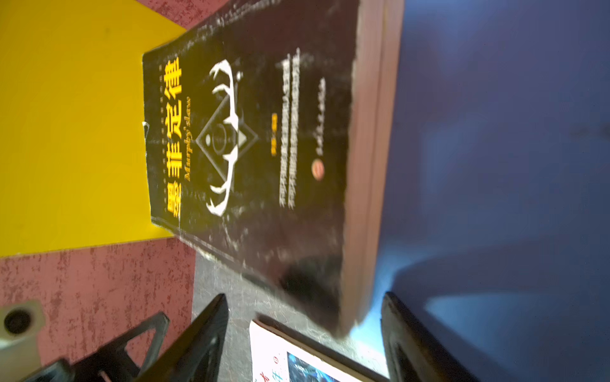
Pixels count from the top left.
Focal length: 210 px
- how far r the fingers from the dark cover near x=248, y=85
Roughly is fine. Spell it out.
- one hundred one millimetres
